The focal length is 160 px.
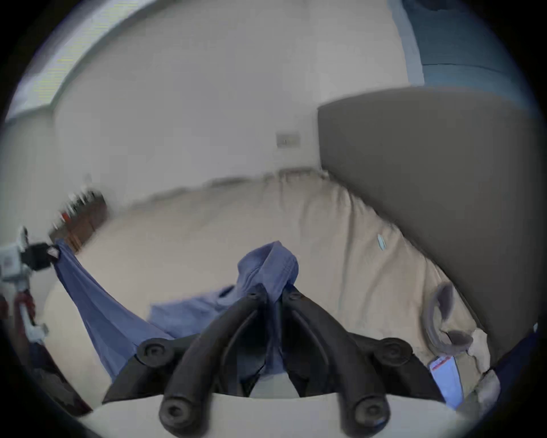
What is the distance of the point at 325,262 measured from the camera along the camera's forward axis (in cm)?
45.0

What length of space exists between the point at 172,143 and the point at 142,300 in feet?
3.756

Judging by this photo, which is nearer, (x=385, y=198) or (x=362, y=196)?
(x=385, y=198)

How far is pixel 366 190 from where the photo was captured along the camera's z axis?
67.0cm

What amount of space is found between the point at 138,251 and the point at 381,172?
1.124 meters

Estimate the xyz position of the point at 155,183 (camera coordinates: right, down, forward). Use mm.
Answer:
(-1038, -319, 1163)

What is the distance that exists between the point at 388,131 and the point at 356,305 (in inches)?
22.33

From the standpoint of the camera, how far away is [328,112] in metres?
0.839

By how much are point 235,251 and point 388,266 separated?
0.493 meters

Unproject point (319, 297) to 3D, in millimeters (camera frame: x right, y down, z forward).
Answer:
(112, 190, 357)

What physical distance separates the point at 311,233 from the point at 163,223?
79.3 cm

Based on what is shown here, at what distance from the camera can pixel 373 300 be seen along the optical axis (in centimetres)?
30.9

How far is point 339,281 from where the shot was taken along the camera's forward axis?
0.382 m

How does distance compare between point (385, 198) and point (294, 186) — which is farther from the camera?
point (294, 186)

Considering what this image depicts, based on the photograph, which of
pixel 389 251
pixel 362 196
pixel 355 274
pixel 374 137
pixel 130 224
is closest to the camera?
pixel 355 274

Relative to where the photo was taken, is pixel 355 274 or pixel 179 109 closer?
pixel 355 274

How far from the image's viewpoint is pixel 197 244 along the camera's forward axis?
598 mm

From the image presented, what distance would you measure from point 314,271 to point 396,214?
386 mm

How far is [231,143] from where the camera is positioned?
3.642 feet

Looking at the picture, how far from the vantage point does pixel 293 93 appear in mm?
955

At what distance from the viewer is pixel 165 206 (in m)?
1.030

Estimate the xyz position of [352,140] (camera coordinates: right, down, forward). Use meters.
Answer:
(0.396, -0.394, 0.690)

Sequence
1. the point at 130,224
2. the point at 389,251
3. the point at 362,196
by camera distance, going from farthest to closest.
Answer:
the point at 130,224
the point at 362,196
the point at 389,251
